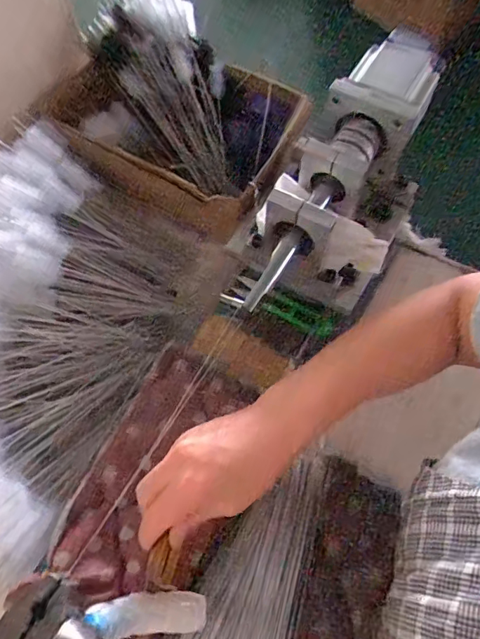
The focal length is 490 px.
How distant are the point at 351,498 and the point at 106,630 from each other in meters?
0.228

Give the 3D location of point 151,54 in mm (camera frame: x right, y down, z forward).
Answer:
(-110, -329, 611)

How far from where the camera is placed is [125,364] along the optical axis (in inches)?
19.85

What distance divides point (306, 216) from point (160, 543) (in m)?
0.277

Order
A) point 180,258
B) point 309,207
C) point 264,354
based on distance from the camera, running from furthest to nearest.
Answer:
point 180,258 > point 264,354 > point 309,207

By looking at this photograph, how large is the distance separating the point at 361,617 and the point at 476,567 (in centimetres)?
18.8

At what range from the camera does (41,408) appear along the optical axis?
451mm

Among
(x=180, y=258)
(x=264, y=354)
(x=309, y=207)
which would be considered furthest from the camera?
(x=180, y=258)

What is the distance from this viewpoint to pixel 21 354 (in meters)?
0.448

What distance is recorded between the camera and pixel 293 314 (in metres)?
0.506

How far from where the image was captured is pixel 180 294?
0.560 metres

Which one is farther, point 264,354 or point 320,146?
point 264,354

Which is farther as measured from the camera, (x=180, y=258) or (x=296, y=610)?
(x=180, y=258)

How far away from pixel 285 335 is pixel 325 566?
0.216 m

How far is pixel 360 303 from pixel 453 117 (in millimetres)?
188

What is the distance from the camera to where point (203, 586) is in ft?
1.388

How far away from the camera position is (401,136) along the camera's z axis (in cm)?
46.1

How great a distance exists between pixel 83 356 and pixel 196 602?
0.787ft

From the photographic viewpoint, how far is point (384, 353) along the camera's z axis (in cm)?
37.5

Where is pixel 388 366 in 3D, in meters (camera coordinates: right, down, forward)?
(0.113, 0.036, 0.378)

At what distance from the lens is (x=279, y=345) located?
507mm

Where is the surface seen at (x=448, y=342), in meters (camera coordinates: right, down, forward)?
(0.161, 0.018, 0.381)

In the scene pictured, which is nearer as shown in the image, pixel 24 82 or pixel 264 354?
pixel 264 354
